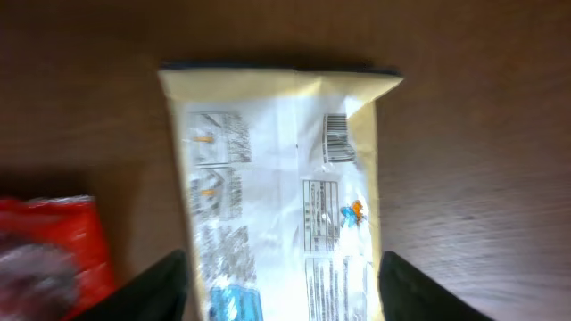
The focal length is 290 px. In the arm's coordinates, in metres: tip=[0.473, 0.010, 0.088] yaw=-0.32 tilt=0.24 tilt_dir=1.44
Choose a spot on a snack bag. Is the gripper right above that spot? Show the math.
Snack bag: at (248, 192)
Where the gripper would land: (290, 183)
Gap right in the image ~ -0.026 m
Gap up in the image ~ -0.003 m
Image right, in the arm's axes = (cos(yaw), sin(yaw)) = (cos(-0.32), sin(-0.32)) = (0.949, -0.315)
Image up, in the arm's axes = (-sin(yaw), cos(yaw)) = (0.315, 0.949)
Move = gap right * image right + gap up * image up = -0.026 * (0.949, -0.315) + (-0.003) * (0.315, 0.949) = (-0.026, 0.005) m
New position = tip + move = (0.473, 0.010) + (-0.026, 0.005) = (0.447, 0.015) m
Length of the move = sqrt((-0.026)**2 + 0.005**2) = 0.026 m
Lined up (within 0.02 m)? 0.026 >= 0.02, so no
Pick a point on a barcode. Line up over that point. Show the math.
Barcode: at (332, 129)
Where the gripper would land: (290, 183)
Gap right in the image ~ 0.026 m
Gap up in the image ~ 0.037 m
Image right, in the arm's axes = (cos(yaw), sin(yaw)) = (cos(-0.32), sin(-0.32)) = (0.949, -0.315)
Image up, in the arm's axes = (-sin(yaw), cos(yaw)) = (0.315, 0.949)
Move = gap right * image right + gap up * image up = 0.026 * (0.949, -0.315) + 0.037 * (0.315, 0.949) = (0.036, 0.027) m
New position = tip + move = (0.473, 0.010) + (0.036, 0.027) = (0.509, 0.037) m
Length of the move = sqrt(0.036**2 + 0.027**2) = 0.045 m
Lined up already (within 0.02 m)? 0.045 >= 0.02, so no
